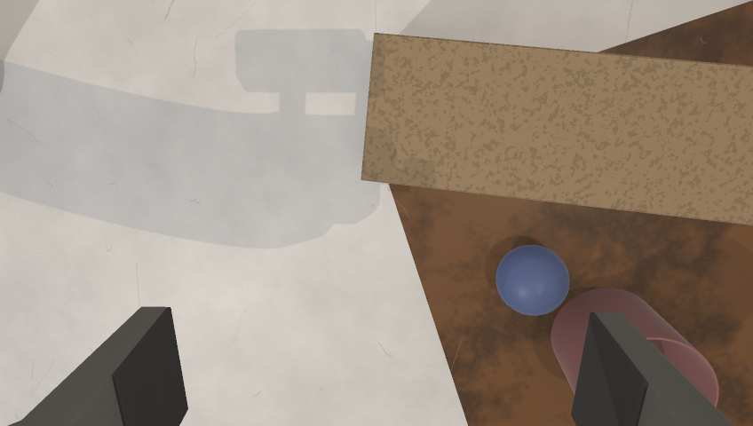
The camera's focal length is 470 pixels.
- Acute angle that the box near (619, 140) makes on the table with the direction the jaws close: 5 deg
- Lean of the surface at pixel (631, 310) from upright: 0 deg
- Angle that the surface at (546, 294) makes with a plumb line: 79 deg
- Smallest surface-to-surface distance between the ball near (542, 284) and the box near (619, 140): 36 mm
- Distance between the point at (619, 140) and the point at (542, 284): 89 mm
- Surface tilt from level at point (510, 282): 49 deg
